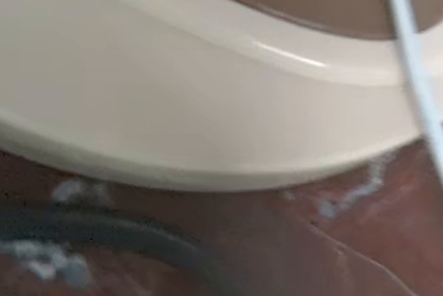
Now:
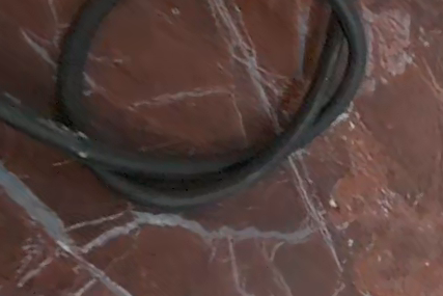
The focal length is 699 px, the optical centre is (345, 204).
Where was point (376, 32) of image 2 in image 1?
out of view
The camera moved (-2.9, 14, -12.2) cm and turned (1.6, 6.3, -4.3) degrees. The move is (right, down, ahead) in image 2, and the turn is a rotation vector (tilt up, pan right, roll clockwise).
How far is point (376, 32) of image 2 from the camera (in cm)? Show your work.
In image 1: out of view, so can't triangulate
Depth ~ 27.7 cm
